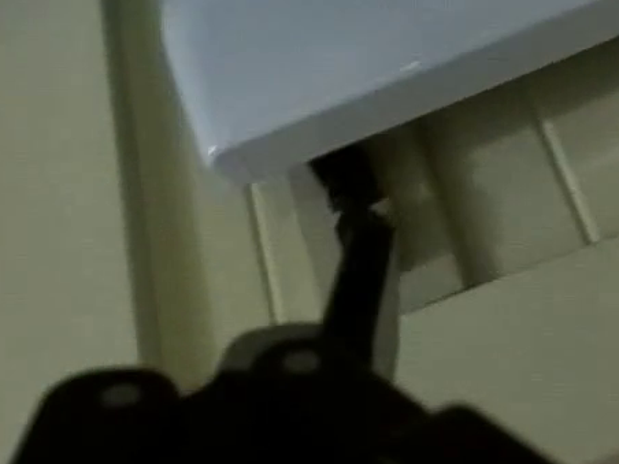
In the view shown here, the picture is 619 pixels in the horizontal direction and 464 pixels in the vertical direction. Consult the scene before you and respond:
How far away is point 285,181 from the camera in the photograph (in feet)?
1.885

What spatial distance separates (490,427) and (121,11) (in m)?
0.630

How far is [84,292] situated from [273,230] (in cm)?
10.4

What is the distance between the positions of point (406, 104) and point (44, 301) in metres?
0.232

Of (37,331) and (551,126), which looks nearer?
(551,126)

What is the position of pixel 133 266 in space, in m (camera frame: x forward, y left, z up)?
(0.568, 0.092, -0.017)

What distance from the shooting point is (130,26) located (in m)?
0.681

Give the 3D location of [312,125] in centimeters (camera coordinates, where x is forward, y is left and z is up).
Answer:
(47.3, -0.2, 5.0)

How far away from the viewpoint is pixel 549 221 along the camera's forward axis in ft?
1.655

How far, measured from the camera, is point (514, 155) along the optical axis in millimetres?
530

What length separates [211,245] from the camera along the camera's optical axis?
1.898 feet

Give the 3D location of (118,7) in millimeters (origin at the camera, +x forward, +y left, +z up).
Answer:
(688, 125, 150)

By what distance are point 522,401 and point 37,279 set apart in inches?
11.09

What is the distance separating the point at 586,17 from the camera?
44.5 centimetres

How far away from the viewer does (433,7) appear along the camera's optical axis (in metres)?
0.459

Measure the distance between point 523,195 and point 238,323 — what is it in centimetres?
16.5

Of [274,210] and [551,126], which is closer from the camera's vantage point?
[551,126]

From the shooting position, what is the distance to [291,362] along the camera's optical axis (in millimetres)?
117

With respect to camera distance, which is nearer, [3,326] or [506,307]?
[506,307]

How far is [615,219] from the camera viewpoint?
0.491 meters

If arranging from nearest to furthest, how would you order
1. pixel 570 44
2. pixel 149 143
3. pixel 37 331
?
pixel 570 44, pixel 37 331, pixel 149 143

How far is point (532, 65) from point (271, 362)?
375mm

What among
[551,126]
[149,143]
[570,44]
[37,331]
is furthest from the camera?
[149,143]
